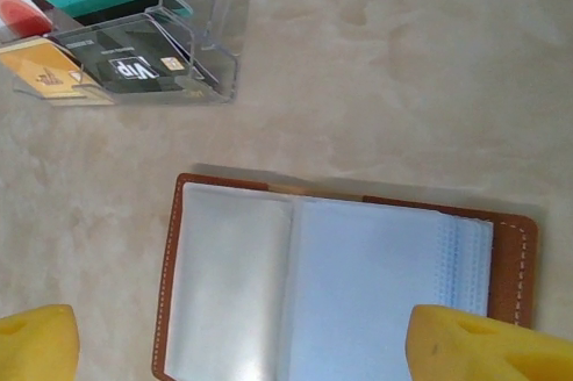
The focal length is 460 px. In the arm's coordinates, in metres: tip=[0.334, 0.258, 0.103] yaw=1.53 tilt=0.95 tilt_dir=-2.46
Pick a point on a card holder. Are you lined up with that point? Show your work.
Card holder: pixel (357, 313)
Spot straight below the gripper: (403, 298)
Offset right in the picture ≈ -0.018 m
Offset up in the picture ≈ -0.007 m
Picture right, in the arm's axes = (cos(yaw), sin(yaw)) = (cos(1.53), sin(1.53)) = (0.041, 0.999)
Picture up, in the arm's axes = (-sin(yaw), cos(yaw)) = (-0.999, 0.041)
Move = offset right × picture right + offset up × picture up = -0.018 × (0.041, 0.999) + (-0.007) × (-0.999, 0.041) = (0.006, -0.018) m
New position = tip + move = (0.334, 0.258) + (0.006, -0.018) = (0.340, 0.240) m
Length of the move = √(0.006² + (-0.018)²) = 0.019 m
Lined up (within 0.02 m)? 0.019 < 0.02, so yes
